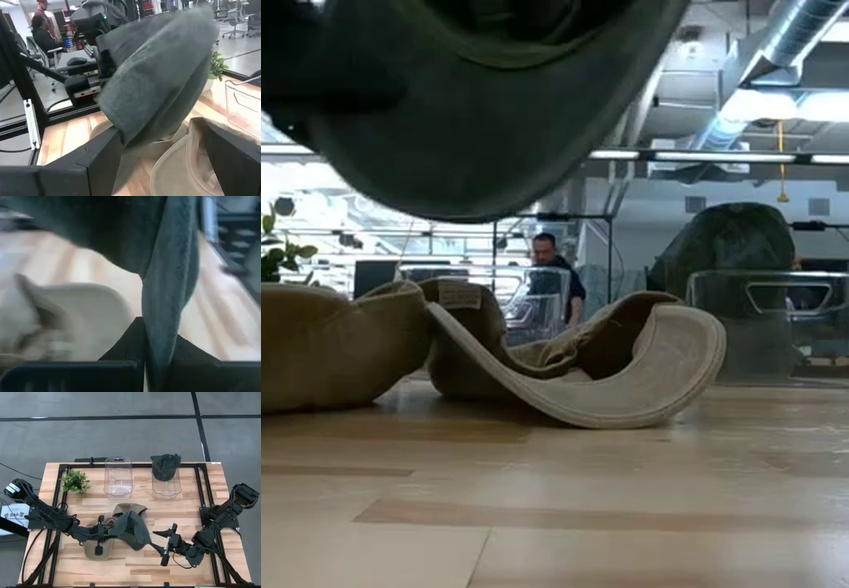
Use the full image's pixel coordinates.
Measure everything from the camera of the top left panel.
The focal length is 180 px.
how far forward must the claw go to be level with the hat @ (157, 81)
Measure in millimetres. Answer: 9
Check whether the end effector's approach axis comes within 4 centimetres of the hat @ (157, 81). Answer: yes
